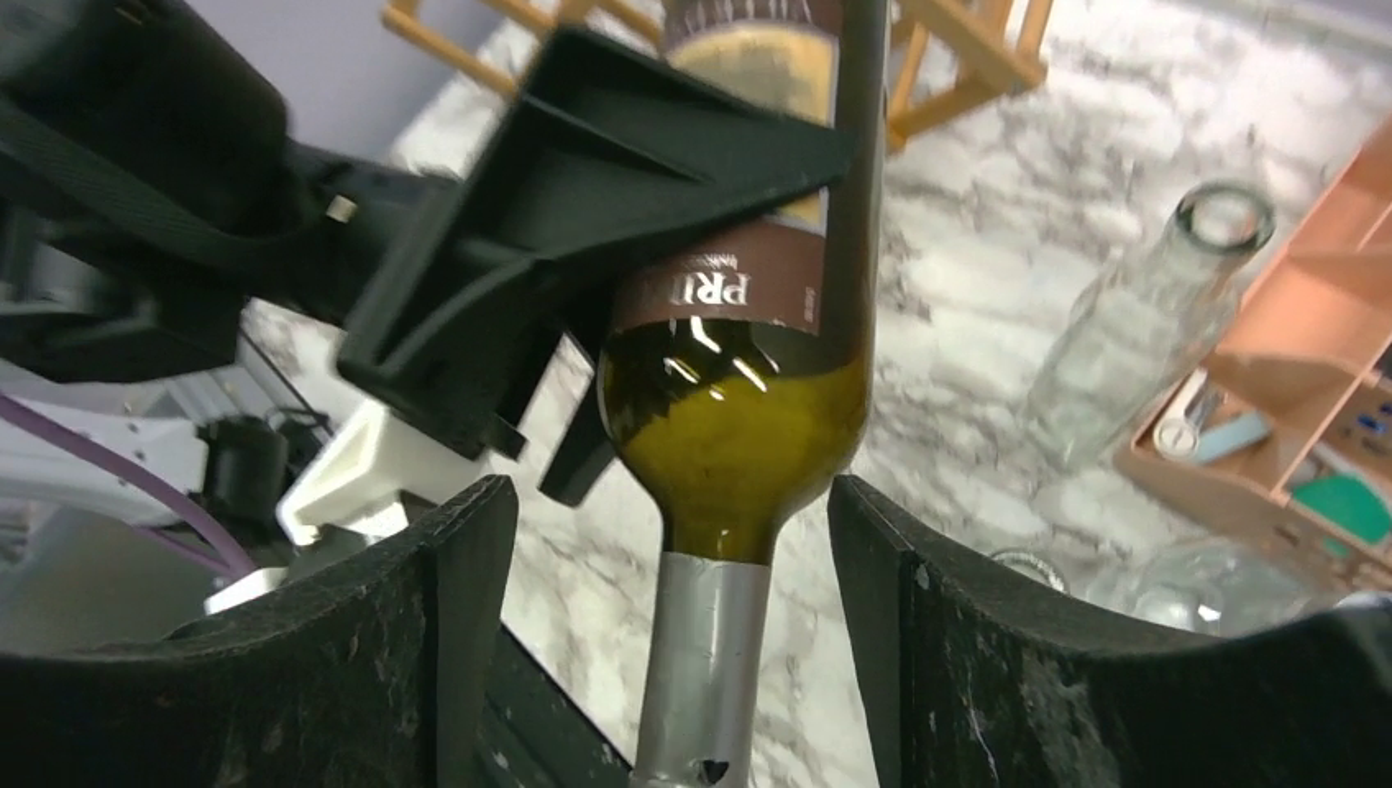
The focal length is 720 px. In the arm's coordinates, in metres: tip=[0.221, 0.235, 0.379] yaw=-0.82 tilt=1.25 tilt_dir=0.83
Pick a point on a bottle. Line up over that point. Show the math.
Bottle: pixel (737, 353)
Where the gripper would land: (701, 510)
Gap right in the picture ≈ 0.014 m
Gap up in the picture ≈ 0.032 m
Picture right, in the arm's axes = (cos(yaw), sin(yaw)) = (cos(-0.82), sin(-0.82)) = (0.682, -0.731)
Picture up, in the arm's axes = (-sin(yaw), cos(yaw)) = (0.731, 0.682)
Move = gap right · picture right + gap up · picture up = 0.014 · (0.682, -0.731) + 0.032 · (0.731, 0.682) = (0.033, 0.012) m
Goal = tip + move = (0.221, 0.235) + (0.033, 0.012) = (0.254, 0.247) m
Distance to move = √(0.033² + 0.012²) = 0.035 m
Already lined up (within 0.02 m)? 0.035 ≥ 0.02, so no
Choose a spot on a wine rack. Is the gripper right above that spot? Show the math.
Wine rack: pixel (1002, 69)
Where the gripper would land: (701, 510)
Gap right in the picture ≈ 0.128 m
Gap up in the picture ≈ 0.266 m
Picture right, in the arm's axes = (cos(yaw), sin(yaw)) = (cos(-0.82), sin(-0.82)) = (0.682, -0.731)
Picture up, in the arm's axes = (-sin(yaw), cos(yaw)) = (0.731, 0.682)
Move = gap right · picture right + gap up · picture up = 0.128 · (0.682, -0.731) + 0.266 · (0.731, 0.682) = (0.282, 0.088) m
Goal = tip + move = (0.221, 0.235) + (0.282, 0.088) = (0.503, 0.323) m
Distance to move = √(0.282² + 0.088²) = 0.295 m
Lined up (within 0.02 m)? 0.295 ≥ 0.02, so no
